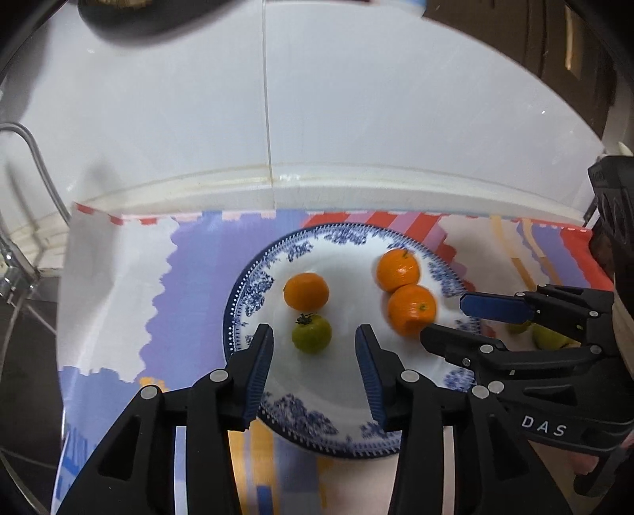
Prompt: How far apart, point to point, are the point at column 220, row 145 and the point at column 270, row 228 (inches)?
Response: 4.3 inches

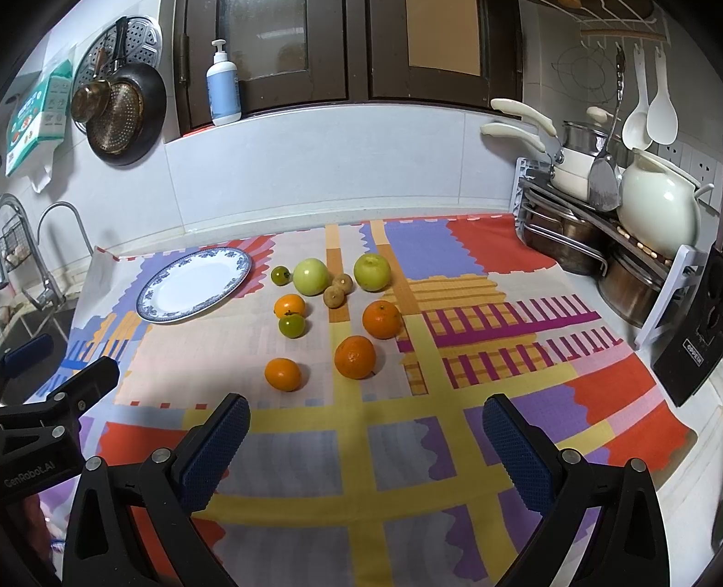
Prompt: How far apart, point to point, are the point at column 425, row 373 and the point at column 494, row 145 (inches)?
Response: 19.2 inches

